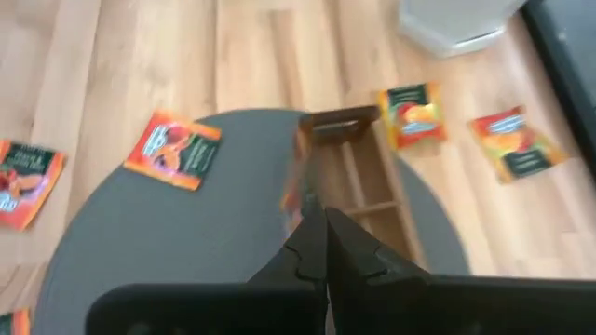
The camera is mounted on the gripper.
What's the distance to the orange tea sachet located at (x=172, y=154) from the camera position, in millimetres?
294

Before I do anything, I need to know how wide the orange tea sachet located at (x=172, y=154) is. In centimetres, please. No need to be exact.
8

